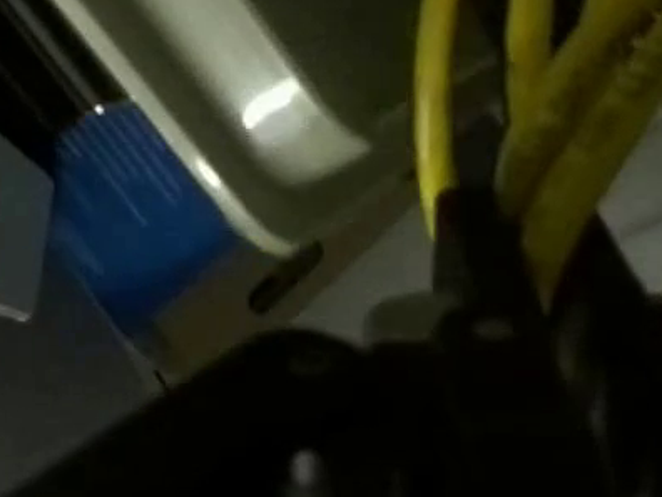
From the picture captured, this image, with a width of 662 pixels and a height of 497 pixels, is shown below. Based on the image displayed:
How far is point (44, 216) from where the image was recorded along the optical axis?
362 millimetres

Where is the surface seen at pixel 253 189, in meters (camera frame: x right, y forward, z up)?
(-0.010, 0.163, 0.008)

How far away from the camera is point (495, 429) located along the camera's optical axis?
10.3 cm

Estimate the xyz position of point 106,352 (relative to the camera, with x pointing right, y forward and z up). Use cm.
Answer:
(-7.4, 40.4, -3.4)

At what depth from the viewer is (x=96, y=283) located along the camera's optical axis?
395 millimetres

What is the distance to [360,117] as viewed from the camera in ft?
0.54

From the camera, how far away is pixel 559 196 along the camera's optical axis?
0.15 m

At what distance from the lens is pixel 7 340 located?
39.1 centimetres

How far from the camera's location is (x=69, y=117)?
278 millimetres

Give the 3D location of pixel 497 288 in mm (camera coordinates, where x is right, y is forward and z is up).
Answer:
(18, 135, -4)

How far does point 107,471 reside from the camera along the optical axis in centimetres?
10.4

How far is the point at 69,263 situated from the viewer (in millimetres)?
396
